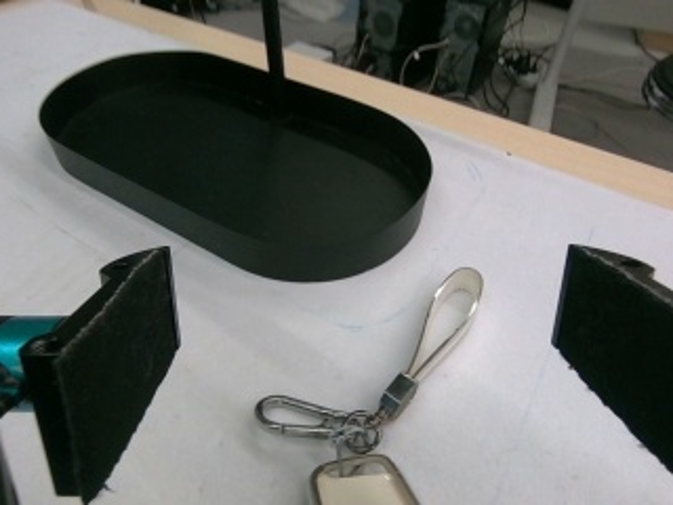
How far from the keychain @ <392, 411> is pixel <249, 243> (centimetres)? Roughly is fine.
Answer: approx. 11 cm
How far from pixel <585, 102> is pixel <177, 47> (centimetres)? Roughly is fine.
Answer: approx. 175 cm
How far from pixel <295, 293> is pixel <594, 419> (centimetres)? Roughly is fine.
Answer: approx. 15 cm
How far from pixel <242, 213> is pixel <11, 190> (centimetres)? Roughly is fine.
Answer: approx. 16 cm
How far away does pixel <242, 213> sit from the point where this was shot (centimetres)? Roughly is fine.
Answer: approx. 29 cm
